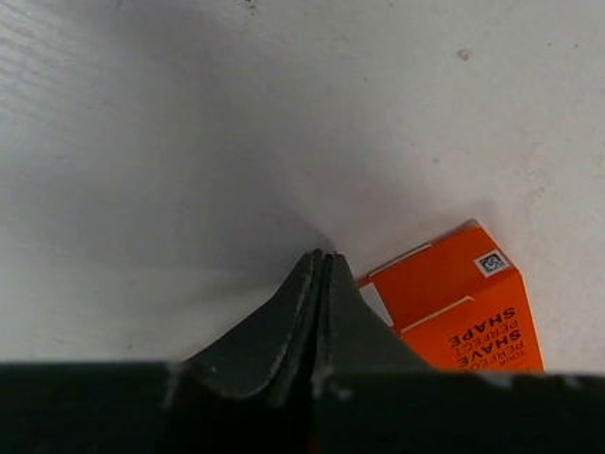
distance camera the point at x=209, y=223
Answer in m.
0.138 meters

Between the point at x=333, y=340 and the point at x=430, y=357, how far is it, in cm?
6.4 centimeters

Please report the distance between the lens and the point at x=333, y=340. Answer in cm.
8.8 centimeters

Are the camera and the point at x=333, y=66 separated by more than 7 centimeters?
yep

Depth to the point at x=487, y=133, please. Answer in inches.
5.6 inches

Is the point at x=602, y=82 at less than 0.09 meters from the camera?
nope

